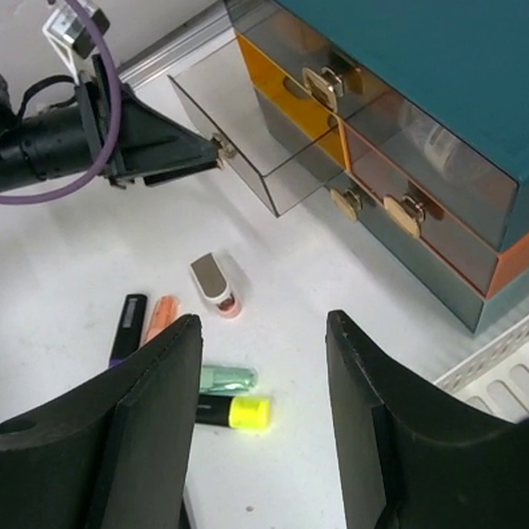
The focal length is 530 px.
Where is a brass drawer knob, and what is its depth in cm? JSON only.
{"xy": [408, 212], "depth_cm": 38.9}
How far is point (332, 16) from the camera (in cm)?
35.3
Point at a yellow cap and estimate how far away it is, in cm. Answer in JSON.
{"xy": [248, 411], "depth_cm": 45.6}
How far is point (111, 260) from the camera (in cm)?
58.5
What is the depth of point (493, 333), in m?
0.46
